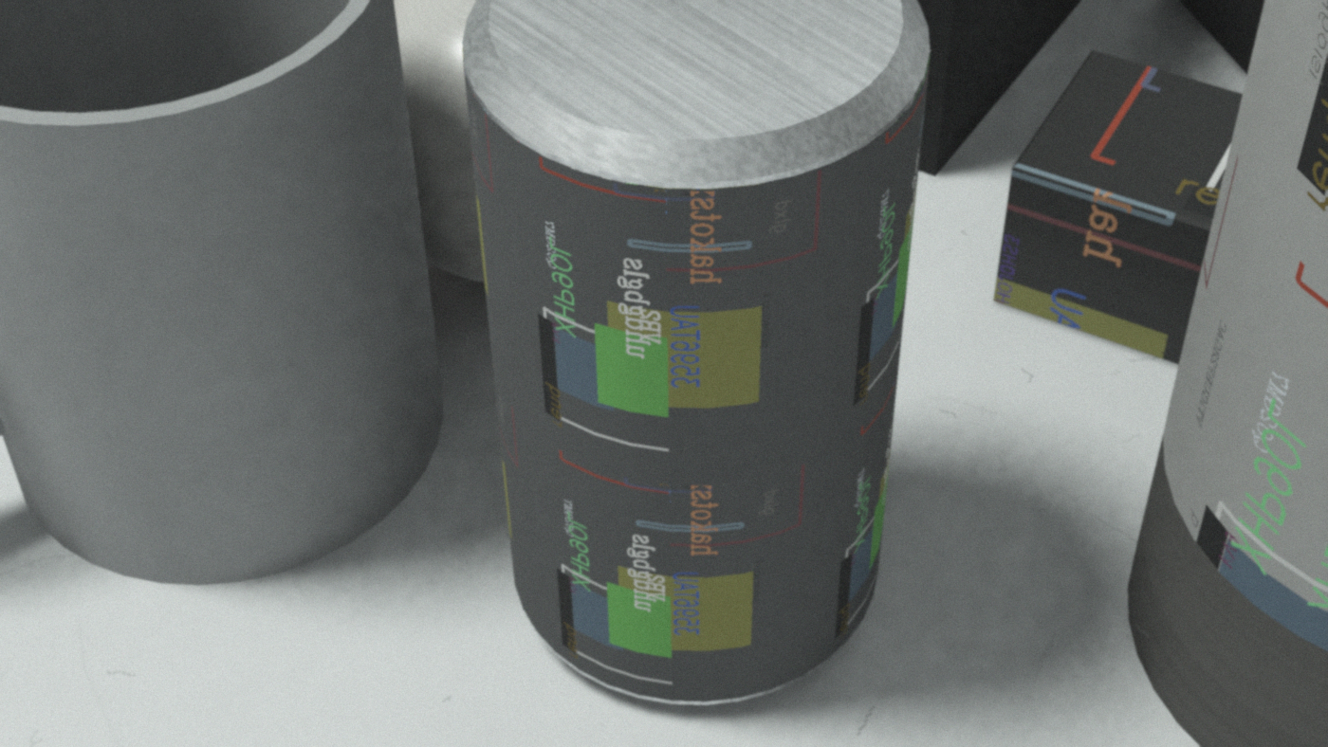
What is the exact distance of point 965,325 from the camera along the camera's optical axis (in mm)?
414

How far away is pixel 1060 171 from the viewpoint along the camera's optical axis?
0.391 metres

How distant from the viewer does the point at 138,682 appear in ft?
1.155

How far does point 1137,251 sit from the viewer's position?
391 millimetres

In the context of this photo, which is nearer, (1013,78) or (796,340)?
(796,340)

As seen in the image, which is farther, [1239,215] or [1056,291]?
[1056,291]

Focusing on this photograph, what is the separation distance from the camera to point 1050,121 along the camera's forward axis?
1.319 ft

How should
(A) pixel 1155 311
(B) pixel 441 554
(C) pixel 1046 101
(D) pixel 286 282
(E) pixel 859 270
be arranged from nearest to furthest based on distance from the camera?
(E) pixel 859 270 < (D) pixel 286 282 < (B) pixel 441 554 < (A) pixel 1155 311 < (C) pixel 1046 101

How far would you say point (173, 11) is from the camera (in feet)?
1.229

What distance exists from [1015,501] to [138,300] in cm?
16.5

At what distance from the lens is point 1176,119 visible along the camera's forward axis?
0.402m

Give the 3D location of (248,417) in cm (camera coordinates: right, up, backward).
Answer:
(-7.0, -0.7, -34.0)

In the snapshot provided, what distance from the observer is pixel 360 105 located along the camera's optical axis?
1.053ft

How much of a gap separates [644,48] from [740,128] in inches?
0.86

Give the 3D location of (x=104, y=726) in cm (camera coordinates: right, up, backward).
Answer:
(-9.6, -6.0, -34.5)

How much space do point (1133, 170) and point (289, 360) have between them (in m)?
0.167

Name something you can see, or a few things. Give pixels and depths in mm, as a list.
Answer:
- can (695, 321): 279 mm

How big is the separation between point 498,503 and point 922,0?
0.139 m
